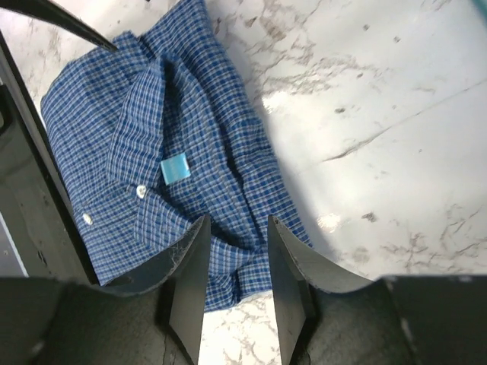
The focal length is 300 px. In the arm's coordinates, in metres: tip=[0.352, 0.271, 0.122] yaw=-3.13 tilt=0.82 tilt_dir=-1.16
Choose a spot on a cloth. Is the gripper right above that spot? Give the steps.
Cloth: at (154, 100)
Spot straight below the gripper: (282, 197)
Error right in the picture ≈ -0.095 m
Error up in the picture ≈ 0.074 m
Picture right, in the arm's axes = (cos(yaw), sin(yaw)) = (cos(-3.13), sin(-3.13)) = (-1.000, -0.012)
Picture up, in the arm's axes = (-sin(yaw), cos(yaw)) = (0.012, -1.000)
Move = error right * picture right + error up * picture up = -0.095 * (-1.000, -0.012) + 0.074 * (0.012, -1.000) = (0.096, -0.073) m
Goal = tip + move = (0.352, 0.271) + (0.096, -0.073) = (0.448, 0.198) m
Distance to move = sqrt(0.096^2 + (-0.073)^2) = 0.121 m
Lined up (within 0.02 m)? 0.121 >= 0.02, so no
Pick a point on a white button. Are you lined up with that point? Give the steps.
White button: at (141, 189)
Spot straight below the gripper: (282, 197)
Error right in the picture ≈ -0.118 m
Error up in the picture ≈ 0.002 m
Picture right, in the arm's axes = (cos(yaw), sin(yaw)) = (cos(-3.13), sin(-3.13)) = (-1.000, -0.012)
Picture up, in the arm's axes = (-sin(yaw), cos(yaw)) = (0.012, -1.000)
Move = error right * picture right + error up * picture up = -0.118 * (-1.000, -0.012) + 0.002 * (0.012, -1.000) = (0.118, -0.001) m
Goal = tip + move = (0.352, 0.271) + (0.118, -0.001) = (0.470, 0.270) m
Distance to move = sqrt(0.118^2 + (-0.001)^2) = 0.118 m
Lined up (within 0.02 m)? 0.118 >= 0.02, so no
